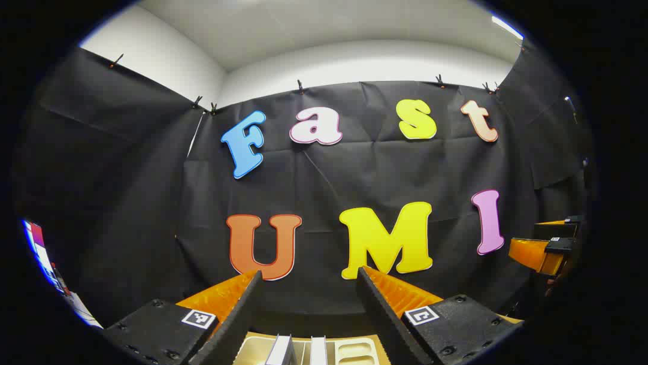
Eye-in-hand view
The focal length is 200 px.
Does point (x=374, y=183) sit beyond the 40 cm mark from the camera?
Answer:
yes
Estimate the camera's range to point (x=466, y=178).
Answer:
61.3 cm
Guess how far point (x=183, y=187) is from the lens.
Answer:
64.7 cm
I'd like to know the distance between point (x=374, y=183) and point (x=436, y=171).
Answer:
27.0 cm
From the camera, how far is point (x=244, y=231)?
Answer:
62.3 cm
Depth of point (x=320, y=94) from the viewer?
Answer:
81.9 cm
